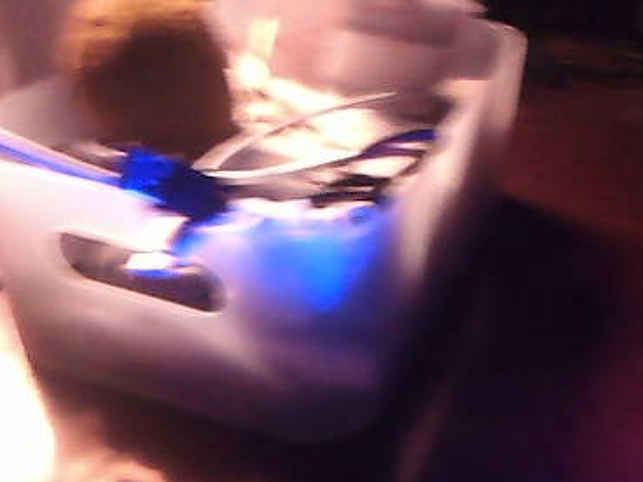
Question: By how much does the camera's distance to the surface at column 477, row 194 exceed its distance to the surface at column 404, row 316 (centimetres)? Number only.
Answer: 8.1

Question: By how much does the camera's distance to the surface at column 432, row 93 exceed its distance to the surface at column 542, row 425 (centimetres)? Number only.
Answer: 8.3

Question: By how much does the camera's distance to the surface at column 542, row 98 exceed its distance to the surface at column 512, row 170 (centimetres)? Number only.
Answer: 9.0

